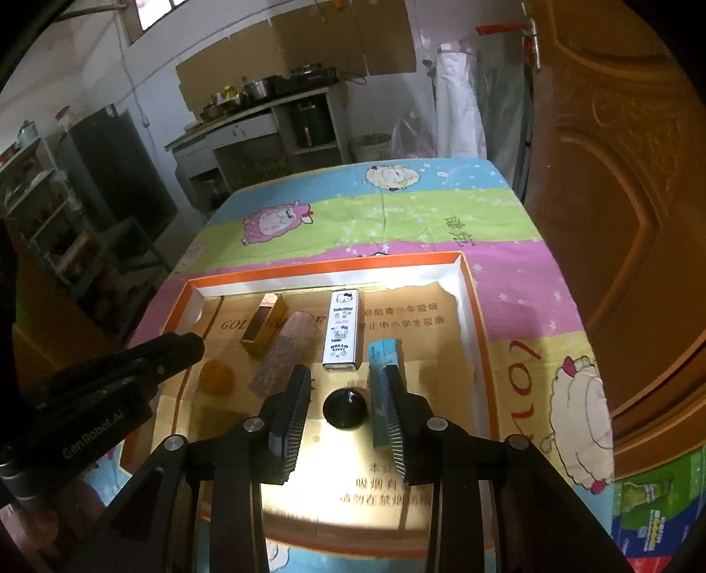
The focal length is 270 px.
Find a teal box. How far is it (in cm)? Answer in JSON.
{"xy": [383, 353], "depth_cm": 19.5}
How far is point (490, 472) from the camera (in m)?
0.06
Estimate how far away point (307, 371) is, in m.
0.11
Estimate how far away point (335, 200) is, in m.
0.39
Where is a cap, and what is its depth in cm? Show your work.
Position in the image: (345, 408)
Opposite edges: (322, 412), (367, 406)
Size in the image = √((367 - 322)² + (412 - 406)²) = 45 px
Actual size ≈ 3.0 cm
Distance = focal length · actual size / size in the image = 270 · 3.0 / 45 = 18.0 cm
